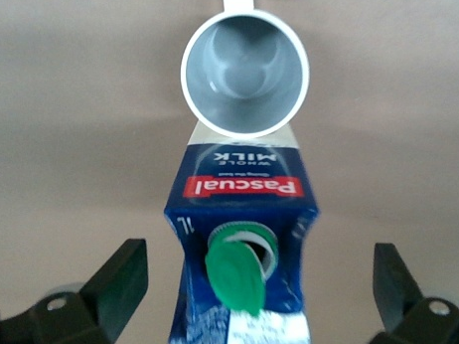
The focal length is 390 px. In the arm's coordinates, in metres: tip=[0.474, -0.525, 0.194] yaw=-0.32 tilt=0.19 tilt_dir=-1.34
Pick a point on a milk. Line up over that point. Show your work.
Milk: at (243, 257)
Where the gripper would land: (261, 263)
Offset right in the picture ≈ -0.007 m
Offset up in the picture ≈ 0.008 m
Picture right, in the arm's axes = (cos(yaw), sin(yaw)) = (cos(-0.32), sin(-0.32)) = (0.949, -0.315)
Picture up, in the arm's axes = (-sin(yaw), cos(yaw)) = (0.315, 0.949)
Move = offset right · picture right + offset up · picture up = -0.007 · (0.949, -0.315) + 0.008 · (0.315, 0.949) = (-0.004, 0.010) m
Target = tip + move = (0.474, -0.525) + (-0.004, 0.010) = (0.470, -0.515) m
Length of the move = √((-0.004)² + 0.010²) = 0.011 m
Lined up already (within 0.02 m)? 0.011 < 0.02, so yes
